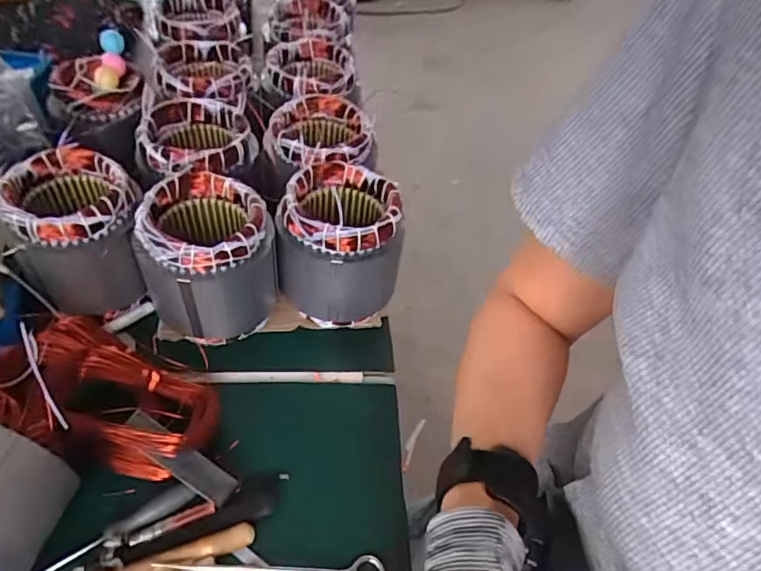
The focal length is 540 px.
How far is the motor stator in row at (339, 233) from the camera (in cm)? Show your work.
Edges: (336, 160), (336, 327)
Actual size ~ 21.7 cm
Size in the image = 327 - 160 = 167 px
Depth = focal length * actual size / size in the image = 540 * 21.7 / 167 = 70.2 cm
